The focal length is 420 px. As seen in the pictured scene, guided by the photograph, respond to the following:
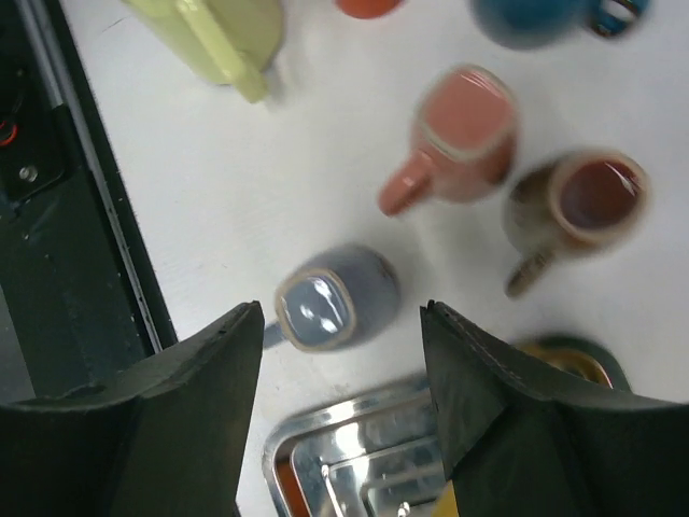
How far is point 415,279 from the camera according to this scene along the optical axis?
0.294m

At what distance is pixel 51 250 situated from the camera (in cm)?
37.6

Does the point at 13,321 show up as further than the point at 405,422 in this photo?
Yes

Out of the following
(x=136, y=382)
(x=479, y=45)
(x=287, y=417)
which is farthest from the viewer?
(x=287, y=417)

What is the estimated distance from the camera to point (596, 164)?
7.43 inches

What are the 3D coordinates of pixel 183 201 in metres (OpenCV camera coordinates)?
(-0.131, -0.050, 0.339)

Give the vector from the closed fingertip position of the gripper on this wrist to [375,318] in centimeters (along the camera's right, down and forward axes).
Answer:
(1.8, 1.4, 9.4)

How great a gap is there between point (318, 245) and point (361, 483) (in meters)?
0.177

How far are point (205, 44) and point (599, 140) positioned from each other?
25.2cm

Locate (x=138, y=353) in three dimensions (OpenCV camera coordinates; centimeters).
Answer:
(-17.7, 7.6, 35.6)

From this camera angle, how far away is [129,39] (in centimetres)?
35.1

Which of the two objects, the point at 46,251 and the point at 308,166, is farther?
the point at 46,251

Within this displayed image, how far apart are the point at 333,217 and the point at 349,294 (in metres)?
0.105

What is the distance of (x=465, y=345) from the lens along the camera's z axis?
0.101 meters

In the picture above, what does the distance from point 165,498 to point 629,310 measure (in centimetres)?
28.1

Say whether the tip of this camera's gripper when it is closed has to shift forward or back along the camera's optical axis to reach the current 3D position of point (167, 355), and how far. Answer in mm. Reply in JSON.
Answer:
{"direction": "back", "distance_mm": 54}

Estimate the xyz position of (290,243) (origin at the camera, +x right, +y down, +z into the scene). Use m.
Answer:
(-0.042, -0.015, 0.317)

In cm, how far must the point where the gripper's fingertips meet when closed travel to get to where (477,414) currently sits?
6.8

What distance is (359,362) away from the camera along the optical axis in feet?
0.999

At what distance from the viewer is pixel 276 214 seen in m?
0.319

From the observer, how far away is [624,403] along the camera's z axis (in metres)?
0.062

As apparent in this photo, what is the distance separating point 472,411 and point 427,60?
0.864 feet

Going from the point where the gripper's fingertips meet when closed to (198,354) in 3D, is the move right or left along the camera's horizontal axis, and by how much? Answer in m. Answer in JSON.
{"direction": "left", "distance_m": 0.032}

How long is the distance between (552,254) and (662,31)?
0.530ft

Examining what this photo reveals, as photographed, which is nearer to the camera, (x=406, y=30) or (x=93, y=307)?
(x=406, y=30)

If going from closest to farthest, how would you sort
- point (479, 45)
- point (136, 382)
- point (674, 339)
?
point (136, 382) → point (674, 339) → point (479, 45)

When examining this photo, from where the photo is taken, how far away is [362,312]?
223mm
